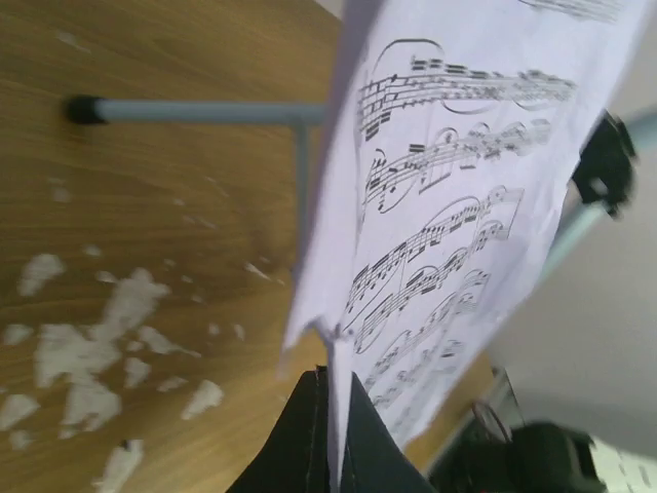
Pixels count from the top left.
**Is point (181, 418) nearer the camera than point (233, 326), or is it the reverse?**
point (181, 418)

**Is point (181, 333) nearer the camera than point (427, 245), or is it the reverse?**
point (427, 245)

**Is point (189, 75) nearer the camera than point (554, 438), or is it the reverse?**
point (189, 75)

